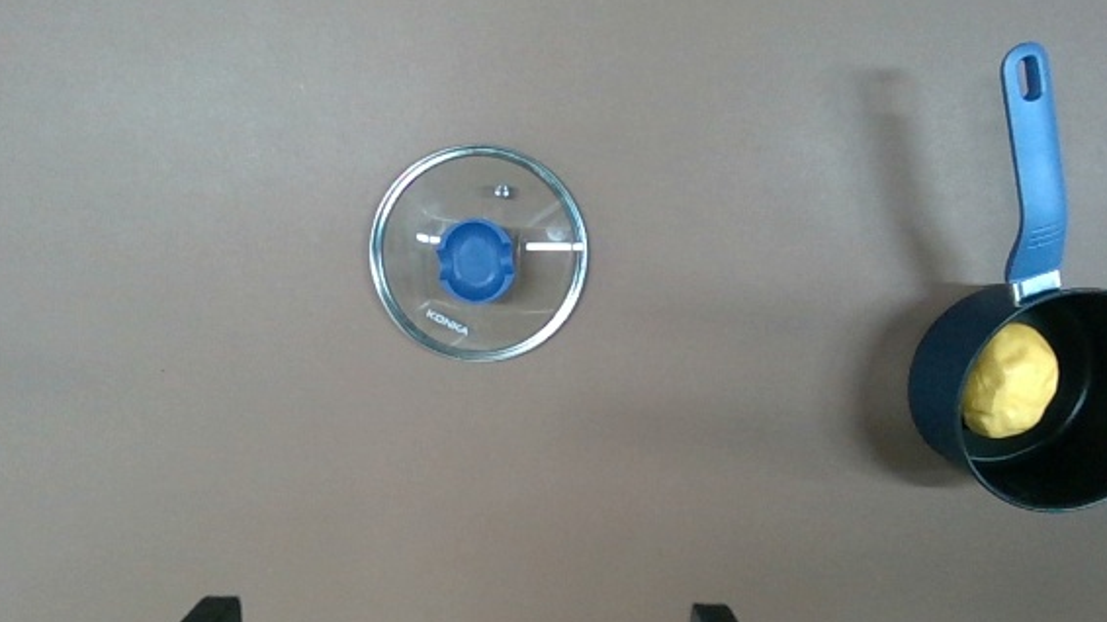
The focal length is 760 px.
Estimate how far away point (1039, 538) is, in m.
0.666
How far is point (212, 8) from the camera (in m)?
0.571
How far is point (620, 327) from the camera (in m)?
0.624
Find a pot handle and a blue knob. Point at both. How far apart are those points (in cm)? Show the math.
Pot handle: pixel (1031, 272), depth ~ 54.0 cm
Blue knob: pixel (476, 249), depth ~ 55.3 cm
Gap in the image plane ~ 40.0 cm
Depth gap = 55.3 - 54.0 = 1.3 cm
Total distance = sqrt(gap in the image plane**2 + depth gap**2) = sqrt(40.0**2 + 1.3**2) = 40.0 cm
